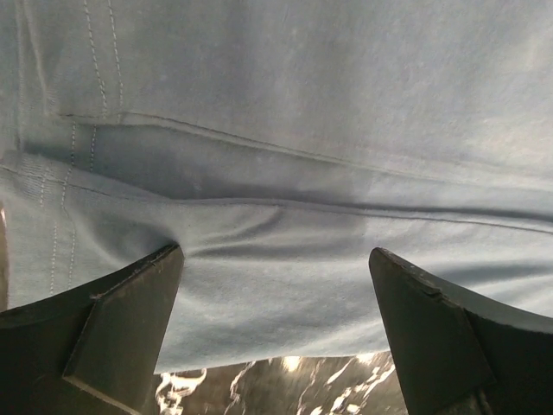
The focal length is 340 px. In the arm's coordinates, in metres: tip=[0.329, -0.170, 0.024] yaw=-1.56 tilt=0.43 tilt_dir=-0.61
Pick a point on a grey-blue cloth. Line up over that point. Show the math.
Grey-blue cloth: at (281, 137)
Where the gripper would land: (266, 237)
Gap right in the image ≈ 0.007 m
Gap up in the image ≈ 0.048 m
Image right, in the arm's axes = (cos(yaw), sin(yaw)) = (cos(-1.56), sin(-1.56)) = (0.011, -1.000)
Image up, in the arm's axes = (-sin(yaw), cos(yaw)) = (1.000, 0.011)
Move = gap right · image right + gap up · image up = 0.007 · (0.011, -1.000) + 0.048 · (1.000, 0.011) = (0.048, -0.006) m
New position = tip + move = (0.329, -0.170) + (0.048, -0.006) = (0.377, -0.176) m
Length of the move = √(0.048² + (-0.006)²) = 0.048 m
Lined up before moving (within 0.02 m)? 0.048 ≥ 0.02, so no
